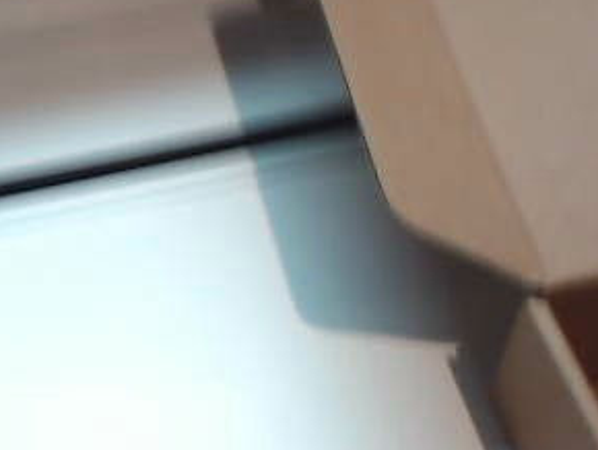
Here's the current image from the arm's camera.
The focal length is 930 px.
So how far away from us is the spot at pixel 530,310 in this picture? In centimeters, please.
27.4 cm
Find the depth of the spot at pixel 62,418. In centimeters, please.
30.8 cm
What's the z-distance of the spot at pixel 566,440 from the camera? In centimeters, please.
26.6 cm
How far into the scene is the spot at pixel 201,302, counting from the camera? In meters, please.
0.340 m
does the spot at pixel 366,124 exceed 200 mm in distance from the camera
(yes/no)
yes
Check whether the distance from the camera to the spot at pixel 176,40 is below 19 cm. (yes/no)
no
